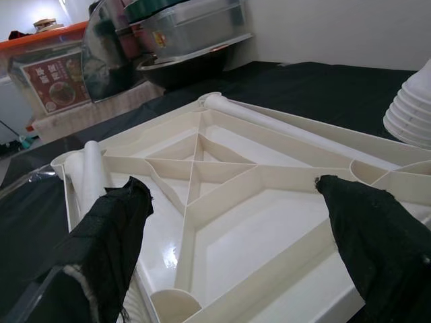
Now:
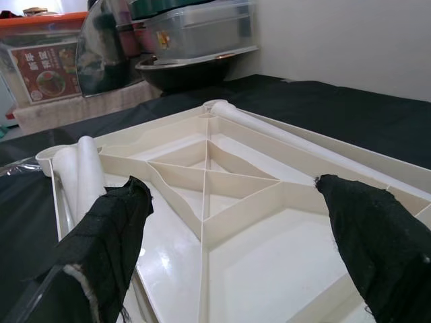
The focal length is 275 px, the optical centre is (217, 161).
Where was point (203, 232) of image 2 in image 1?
[186, 215]
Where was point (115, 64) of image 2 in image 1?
[119, 67]
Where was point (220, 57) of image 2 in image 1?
[214, 50]
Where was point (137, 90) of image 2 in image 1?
[142, 90]
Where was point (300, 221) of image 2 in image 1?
[277, 199]
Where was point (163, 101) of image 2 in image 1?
[164, 99]
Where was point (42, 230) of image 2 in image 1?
[58, 226]
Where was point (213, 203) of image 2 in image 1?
[202, 190]
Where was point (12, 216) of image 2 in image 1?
[34, 217]
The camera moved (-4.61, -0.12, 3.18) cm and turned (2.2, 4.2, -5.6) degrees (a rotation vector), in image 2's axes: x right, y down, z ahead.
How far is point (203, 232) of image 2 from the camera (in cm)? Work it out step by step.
In image 1: (186, 215)
Lens distortion: small
Without the rotation = (186, 215) rotated by (-2.2, -4.2, 5.6) degrees = (159, 222)
Shift in x = 159 - 203 = -44 px
Pixels from centre = 159 - 217 = -58 px
Depth = (focal length * move right - pixels from centre * move ahead) / shift = (275 * (-4.61) - (-58) * 3.18) / (-44) = (-1267.75 - (-184.44)) / (-44) = -1083.31 / (-44) = 24.6 cm
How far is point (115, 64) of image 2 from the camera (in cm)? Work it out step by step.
In image 1: (119, 67)
Lens distortion: small
Without the rotation = (119, 67) rotated by (-2.2, -4.2, 5.6) degrees = (107, 66)
Shift in x = 107 - 115 = -8 px, too small to triangulate
Depth: about 109.7 cm
